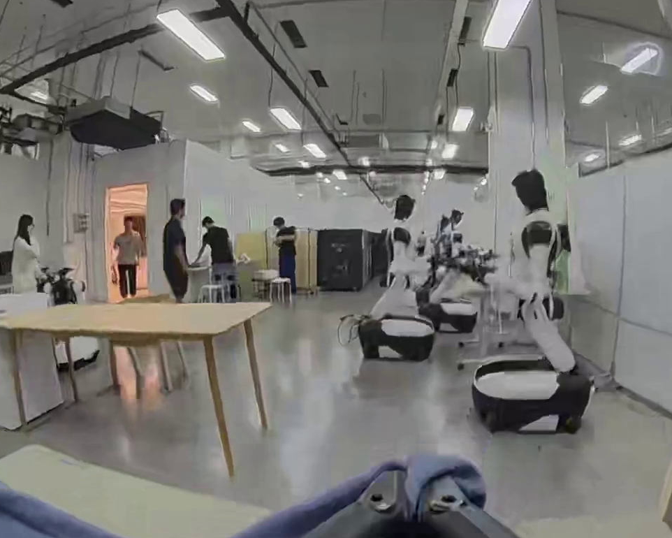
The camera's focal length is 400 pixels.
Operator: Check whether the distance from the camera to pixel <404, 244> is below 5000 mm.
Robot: yes
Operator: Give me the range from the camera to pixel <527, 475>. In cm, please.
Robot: around 156.0 cm
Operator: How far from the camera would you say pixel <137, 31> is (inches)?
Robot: around 155.6 in
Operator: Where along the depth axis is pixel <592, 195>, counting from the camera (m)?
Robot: around 2.866 m
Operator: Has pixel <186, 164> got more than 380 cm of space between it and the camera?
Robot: yes
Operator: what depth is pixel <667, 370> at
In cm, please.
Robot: around 185.4 cm
